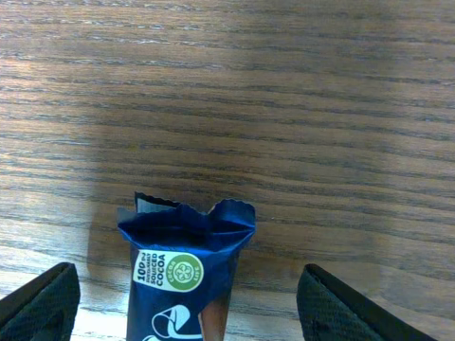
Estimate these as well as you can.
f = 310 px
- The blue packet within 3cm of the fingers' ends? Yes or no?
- yes
